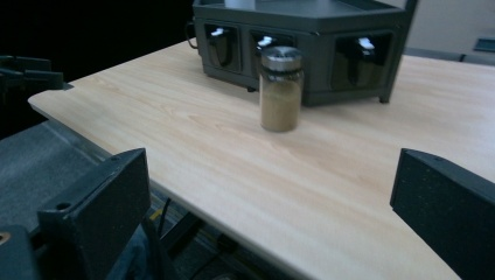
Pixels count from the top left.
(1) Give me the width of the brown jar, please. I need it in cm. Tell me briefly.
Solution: Width-wise, the brown jar comes in at 6 centimeters.
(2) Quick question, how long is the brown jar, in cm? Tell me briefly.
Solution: In the real world, the longest dimension of the brown jar is about 12 centimeters.
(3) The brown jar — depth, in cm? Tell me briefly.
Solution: Along the camera's viewing axis, the brown jar is 34 centimeters out.
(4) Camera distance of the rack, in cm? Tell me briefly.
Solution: The rack sits 35 centimeters from the camera.
